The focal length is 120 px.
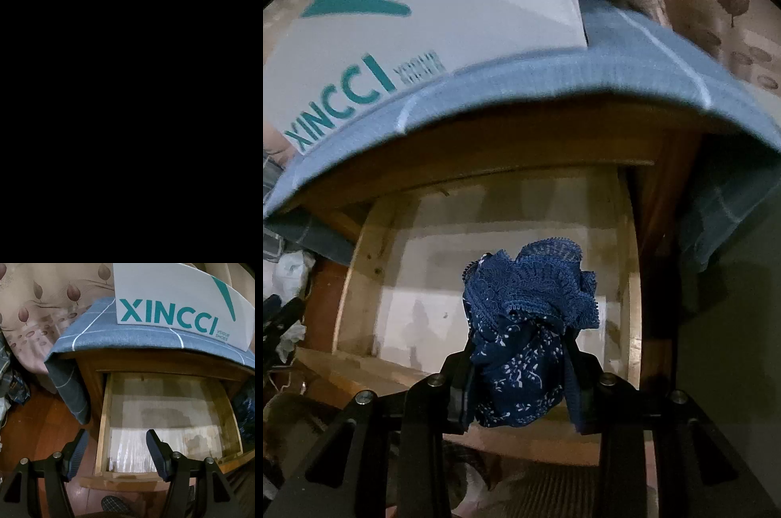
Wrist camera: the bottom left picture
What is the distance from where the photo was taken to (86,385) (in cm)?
25.3

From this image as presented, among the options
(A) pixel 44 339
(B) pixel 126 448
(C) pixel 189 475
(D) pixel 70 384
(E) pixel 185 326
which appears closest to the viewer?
(C) pixel 189 475

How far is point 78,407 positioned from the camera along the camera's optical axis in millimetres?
289

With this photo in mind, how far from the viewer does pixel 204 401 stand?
344 millimetres

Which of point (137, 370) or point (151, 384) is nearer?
point (137, 370)

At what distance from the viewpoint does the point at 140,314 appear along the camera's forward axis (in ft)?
0.501

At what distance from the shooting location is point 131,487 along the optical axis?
116 millimetres

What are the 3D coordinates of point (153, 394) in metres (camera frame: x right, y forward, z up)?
(0.078, 0.360, -0.011)

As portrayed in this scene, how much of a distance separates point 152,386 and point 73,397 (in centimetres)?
24.1

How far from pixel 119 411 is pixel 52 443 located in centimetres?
44.0

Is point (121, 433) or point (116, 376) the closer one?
point (121, 433)

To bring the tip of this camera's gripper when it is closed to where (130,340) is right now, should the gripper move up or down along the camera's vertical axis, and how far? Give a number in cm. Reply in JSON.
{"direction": "up", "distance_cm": 9.8}

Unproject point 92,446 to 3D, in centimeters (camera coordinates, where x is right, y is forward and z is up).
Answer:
(-15.6, 49.3, -25.7)

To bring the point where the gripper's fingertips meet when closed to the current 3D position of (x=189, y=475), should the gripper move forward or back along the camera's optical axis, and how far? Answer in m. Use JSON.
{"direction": "back", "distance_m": 0.076}

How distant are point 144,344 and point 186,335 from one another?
6.7 cm

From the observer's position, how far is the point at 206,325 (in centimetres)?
14.7

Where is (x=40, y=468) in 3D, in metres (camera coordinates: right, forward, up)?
(-0.058, 0.053, -0.052)

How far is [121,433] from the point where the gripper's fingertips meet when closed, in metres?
0.170

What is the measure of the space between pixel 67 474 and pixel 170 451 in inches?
2.91

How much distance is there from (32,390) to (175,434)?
0.937 m

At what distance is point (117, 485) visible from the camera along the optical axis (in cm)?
11.7

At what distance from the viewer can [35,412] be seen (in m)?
0.591

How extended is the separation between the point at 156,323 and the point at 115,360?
0.094 metres

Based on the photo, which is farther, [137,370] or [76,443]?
[137,370]

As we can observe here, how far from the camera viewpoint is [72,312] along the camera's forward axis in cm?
39.9

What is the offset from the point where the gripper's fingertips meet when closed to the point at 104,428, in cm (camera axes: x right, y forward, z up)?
(-3.3, 9.8, -3.0)

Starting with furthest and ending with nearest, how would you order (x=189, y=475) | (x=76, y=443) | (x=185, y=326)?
(x=185, y=326) > (x=76, y=443) > (x=189, y=475)
